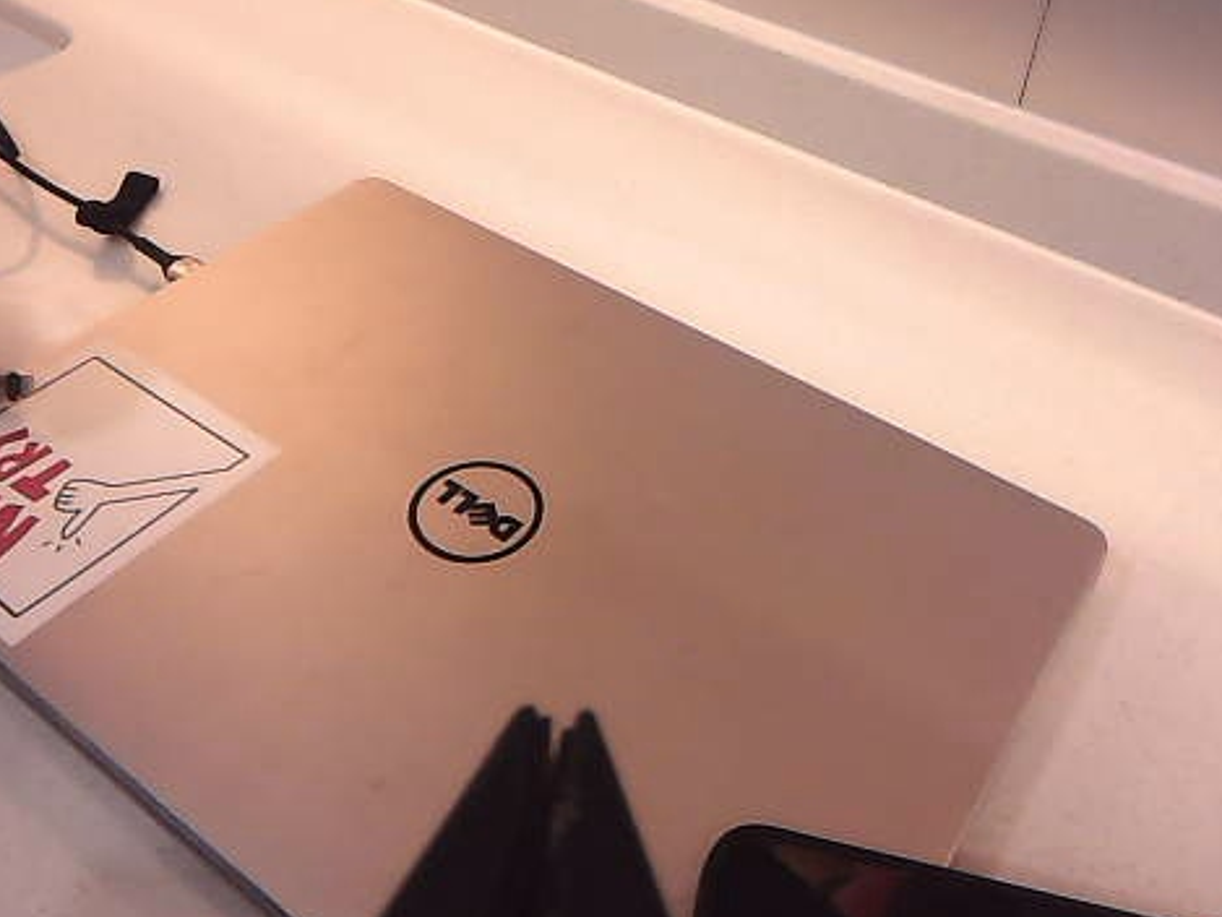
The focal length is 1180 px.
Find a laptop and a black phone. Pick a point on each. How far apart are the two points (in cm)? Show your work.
Laptop: at (381, 488), depth ≈ 36.4 cm
Black phone: at (809, 866), depth ≈ 27.9 cm
Difference in the image plane ≈ 14.2 cm
Depth difference = 36.4 − 27.9 = 8.5 cm
Total distance = √(difference in the image plane² + depth difference²) = √(14.2² + 8.5²) = 16.5 cm
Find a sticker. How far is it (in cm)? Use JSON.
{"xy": [22, 511], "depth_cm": 34.8}
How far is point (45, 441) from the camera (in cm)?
37.0
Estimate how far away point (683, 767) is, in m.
0.298
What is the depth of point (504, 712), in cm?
30.7
